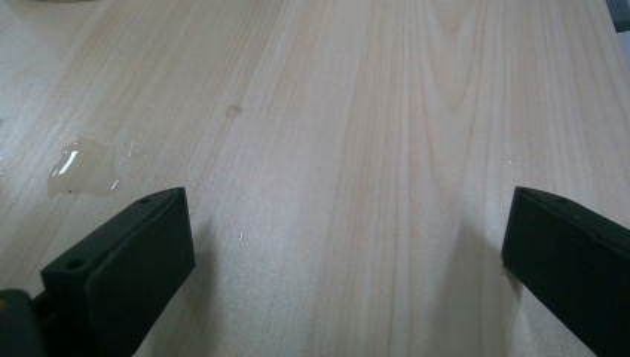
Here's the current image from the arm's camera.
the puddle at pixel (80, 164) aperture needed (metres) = 0.02
